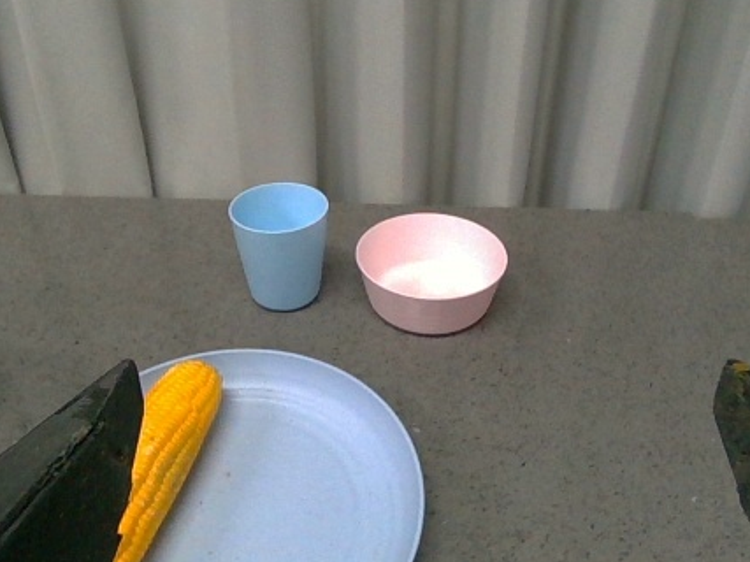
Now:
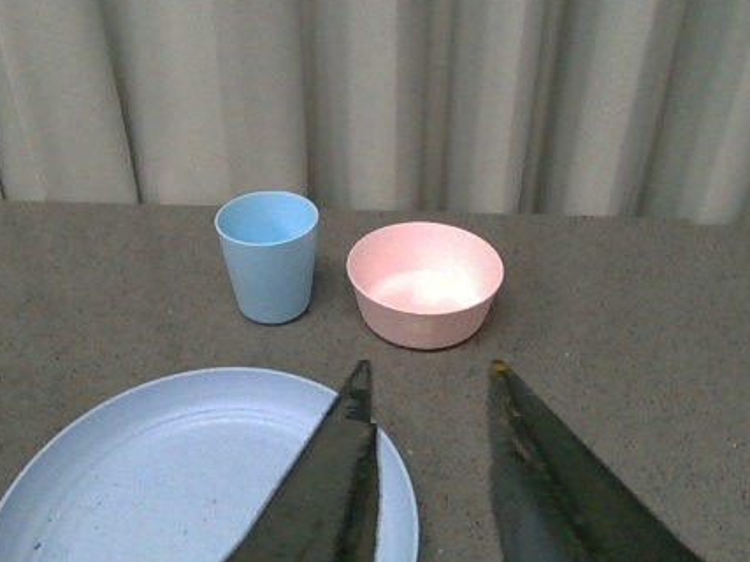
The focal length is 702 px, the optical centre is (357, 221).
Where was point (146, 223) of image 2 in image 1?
[161, 216]
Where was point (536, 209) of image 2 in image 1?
[540, 203]
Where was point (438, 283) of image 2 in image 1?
[444, 273]
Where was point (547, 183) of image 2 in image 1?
[551, 178]
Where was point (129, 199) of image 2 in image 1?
[144, 193]
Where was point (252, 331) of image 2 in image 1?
[263, 317]
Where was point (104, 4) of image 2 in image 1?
[121, 3]
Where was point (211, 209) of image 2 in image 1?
[224, 202]
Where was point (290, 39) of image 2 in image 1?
[301, 37]
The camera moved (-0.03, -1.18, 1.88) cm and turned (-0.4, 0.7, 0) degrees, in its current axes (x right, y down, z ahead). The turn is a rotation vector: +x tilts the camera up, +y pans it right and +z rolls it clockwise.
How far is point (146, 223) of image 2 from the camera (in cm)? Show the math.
Match in image 1: (161, 216)
Lens distortion: small
Corrected for the turn = (161, 216) rotated by (0.4, -0.7, 0) degrees = (152, 211)
Disparity in y = 211 - 223 = -12 px
Pixels from centre = 211 - 221 = -10 px
Depth = (focal length * move down - pixels from centre * move ahead) / disparity = (702 * (-1.18) - (-10) * 1.88) / (-12) = (-828.36 - (-18.8)) / (-12) = -809.56 / (-12) = 67.5 cm
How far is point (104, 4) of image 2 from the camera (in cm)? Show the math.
Match in image 1: (121, 3)
Lens distortion: small
Corrected for the turn = (121, 3) rotated by (0.4, -0.7, 0) degrees = (111, -3)
Disparity in x = 111 - 104 = 7 px, too small to triangulate
Depth by eye ≈ 62.8 cm
